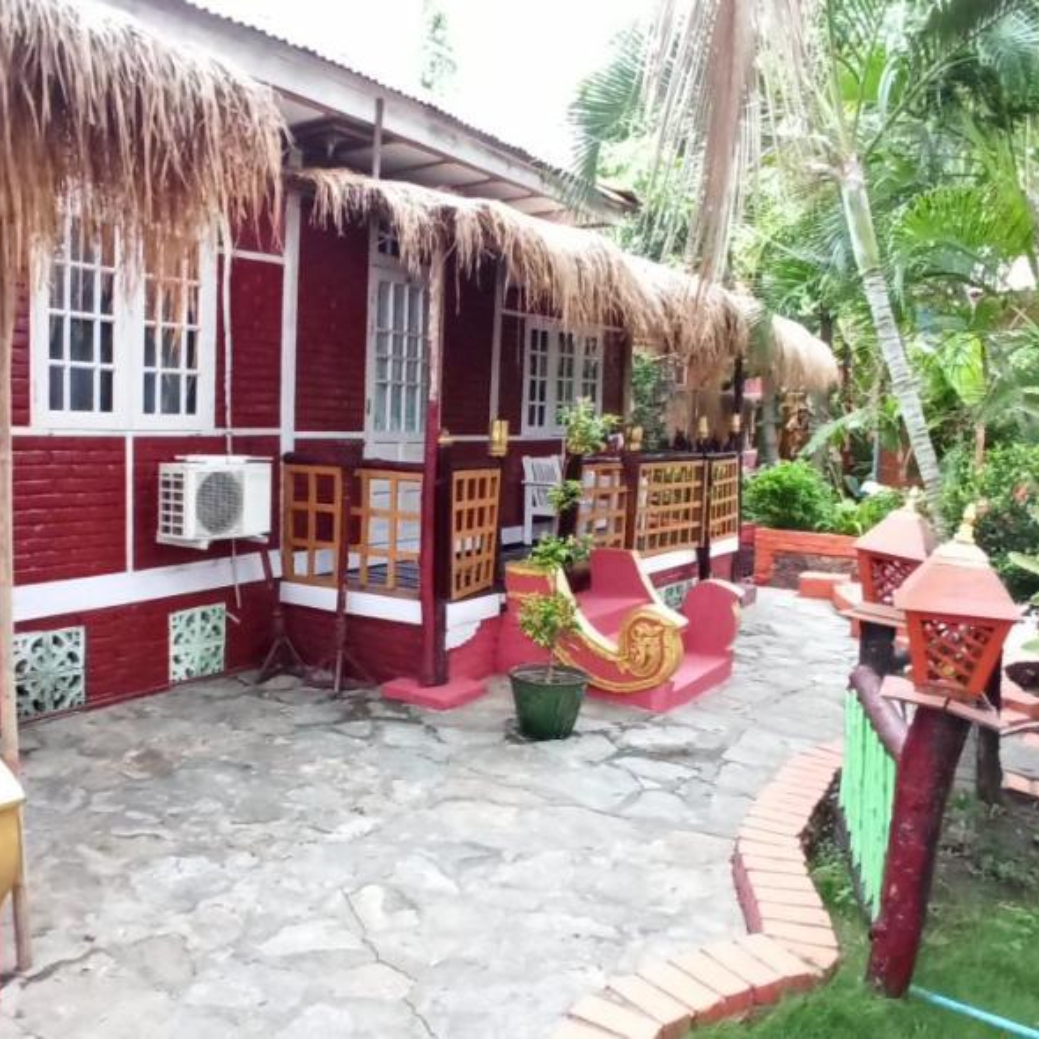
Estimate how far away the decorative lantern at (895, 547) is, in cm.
368.6
